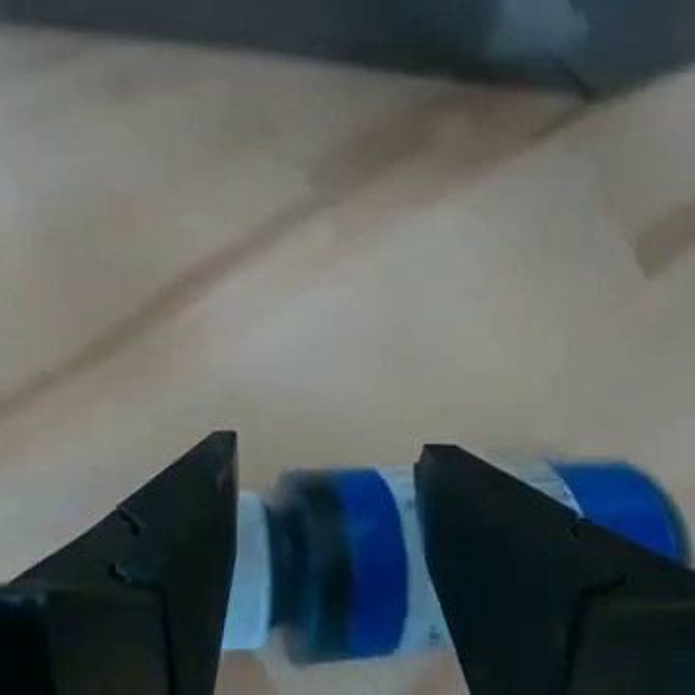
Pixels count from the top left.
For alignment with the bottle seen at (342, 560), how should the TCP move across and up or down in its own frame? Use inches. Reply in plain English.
0.1 inches right and 0.6 inches down, then it's aligned.

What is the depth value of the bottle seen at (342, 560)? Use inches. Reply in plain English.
It's 4.2 inches away.

